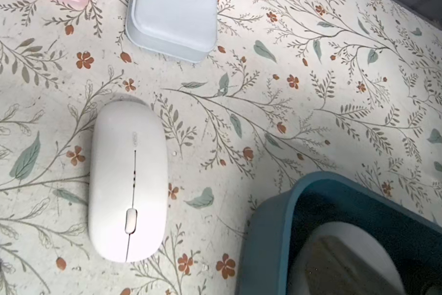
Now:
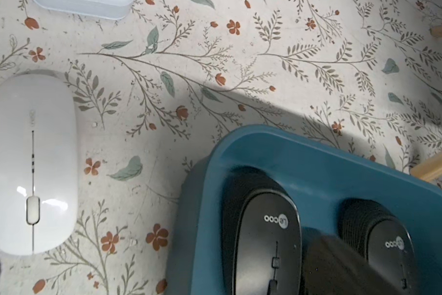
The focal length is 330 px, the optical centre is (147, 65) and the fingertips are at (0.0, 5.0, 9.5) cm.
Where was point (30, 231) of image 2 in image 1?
[126, 239]
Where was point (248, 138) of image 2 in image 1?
[321, 183]
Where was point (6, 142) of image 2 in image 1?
[111, 157]
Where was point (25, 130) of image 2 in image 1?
[128, 149]
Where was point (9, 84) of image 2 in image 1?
[110, 107]
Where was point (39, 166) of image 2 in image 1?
[139, 183]
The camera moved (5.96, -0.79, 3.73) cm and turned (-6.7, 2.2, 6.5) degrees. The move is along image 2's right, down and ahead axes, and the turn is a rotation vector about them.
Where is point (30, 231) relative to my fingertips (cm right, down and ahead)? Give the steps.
In image 1: (126, 239)
Lens distortion: small
Without the rotation = (126, 239) rotated by (6.7, -2.2, -6.5) degrees = (131, 195)
Shift in x = 131 - 30 = 101 px
Pixels from centre = 131 - 147 = -16 px
Depth = (focal length * move right - pixels from centre * move ahead) / shift = (330 * 5.96 - (-16) * 3.73) / 101 = (1966.8 - (-59.68)) / 101 = 2026.48 / 101 = 20.1 cm
Right of the camera ≈ -7.2 cm
Down from the camera ≈ 9.4 cm
Offset = (right, down, depth) - fingertips = (-7.2, 9.4, 20.1) - (0.0, 5.0, 9.5) = (-7.2, 4.4, 10.6) cm
Would the fingertips close on that exact spot? no
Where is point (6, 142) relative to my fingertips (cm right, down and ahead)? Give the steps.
In image 1: (111, 157)
Lens distortion: small
Without the rotation = (111, 157) rotated by (6.7, -2.2, -6.5) degrees = (108, 121)
Shift in x = 108 - 6 = 102 px
Pixels from centre = 108 - 147 = -39 px
Depth = (focal length * move right - pixels from centre * move ahead) / shift = (330 * 5.96 - (-39) * 3.73) / 102 = (1966.8 - (-145.47)) / 102 = 2112.27 / 102 = 20.7 cm
Right of the camera ≈ -8.9 cm
Down from the camera ≈ 4.5 cm
Offset = (right, down, depth) - fingertips = (-8.9, 4.5, 20.7) - (0.0, 5.0, 9.5) = (-8.9, -0.5, 11.2) cm
Would the fingertips close on that exact spot? no
